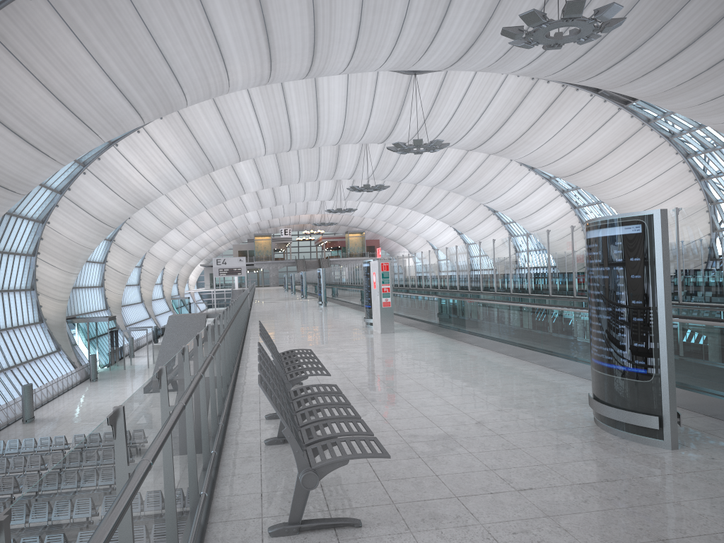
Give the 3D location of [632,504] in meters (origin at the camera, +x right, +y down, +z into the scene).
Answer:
(1.65, 1.42, 3.82)

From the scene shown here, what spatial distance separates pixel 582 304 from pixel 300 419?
24.6ft

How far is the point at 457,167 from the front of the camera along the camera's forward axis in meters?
63.6

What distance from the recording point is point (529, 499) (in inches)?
156

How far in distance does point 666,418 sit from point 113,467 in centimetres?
433

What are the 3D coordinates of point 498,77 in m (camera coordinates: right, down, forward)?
(8.97, -12.78, 41.30)

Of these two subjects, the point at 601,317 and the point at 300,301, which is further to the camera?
the point at 300,301

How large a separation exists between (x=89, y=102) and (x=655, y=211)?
24.5 meters

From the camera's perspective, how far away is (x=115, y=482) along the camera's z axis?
2.03 m

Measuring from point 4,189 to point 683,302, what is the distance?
26170 mm

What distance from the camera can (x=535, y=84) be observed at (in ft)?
138

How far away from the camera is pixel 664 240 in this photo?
489cm

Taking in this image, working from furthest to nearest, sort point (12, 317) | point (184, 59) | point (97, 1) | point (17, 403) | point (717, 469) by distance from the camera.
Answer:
point (12, 317) > point (17, 403) > point (184, 59) > point (97, 1) > point (717, 469)

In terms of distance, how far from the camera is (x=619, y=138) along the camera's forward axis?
4542 centimetres

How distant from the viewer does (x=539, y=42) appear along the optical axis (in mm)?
21595

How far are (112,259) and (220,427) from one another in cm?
5823

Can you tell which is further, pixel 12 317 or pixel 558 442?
pixel 12 317

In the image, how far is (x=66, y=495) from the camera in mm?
1525

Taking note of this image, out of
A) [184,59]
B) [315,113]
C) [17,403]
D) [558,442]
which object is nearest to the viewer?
[558,442]

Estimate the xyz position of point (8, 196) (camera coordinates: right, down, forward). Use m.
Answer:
(-15.00, -3.19, 26.58)

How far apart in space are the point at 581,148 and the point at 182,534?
48.1 m

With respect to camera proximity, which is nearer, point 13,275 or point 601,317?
point 601,317

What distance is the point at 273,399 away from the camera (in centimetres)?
365
